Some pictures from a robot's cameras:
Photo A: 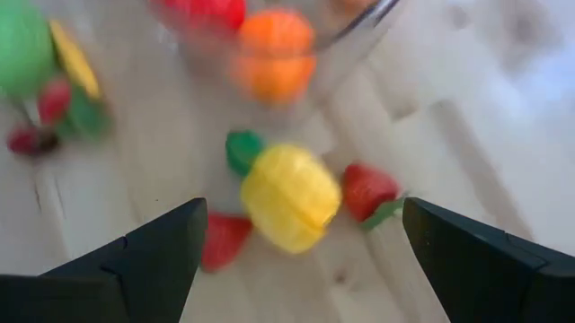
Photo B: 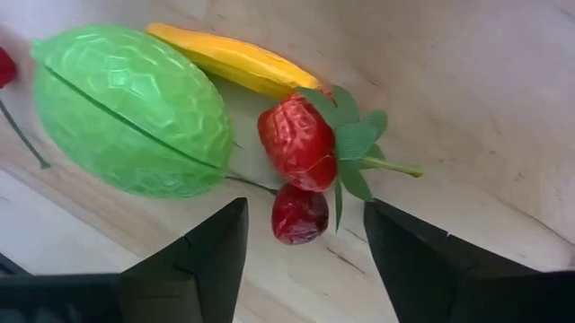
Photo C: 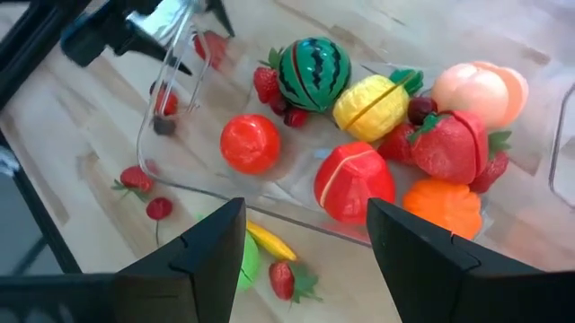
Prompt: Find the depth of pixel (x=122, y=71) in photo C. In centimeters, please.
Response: 37.9 centimeters

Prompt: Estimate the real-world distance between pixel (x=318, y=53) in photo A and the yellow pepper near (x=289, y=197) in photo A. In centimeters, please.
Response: 11.5 centimeters

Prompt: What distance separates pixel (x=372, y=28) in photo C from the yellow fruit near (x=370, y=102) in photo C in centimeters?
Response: 10.8 centimeters

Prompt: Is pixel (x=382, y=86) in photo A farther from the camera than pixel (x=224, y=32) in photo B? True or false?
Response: true

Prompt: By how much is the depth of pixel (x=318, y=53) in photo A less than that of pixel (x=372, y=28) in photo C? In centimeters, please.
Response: 8.0 centimeters

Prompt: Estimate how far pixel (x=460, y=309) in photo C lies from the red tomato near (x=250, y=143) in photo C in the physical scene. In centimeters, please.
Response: 20.4 centimeters

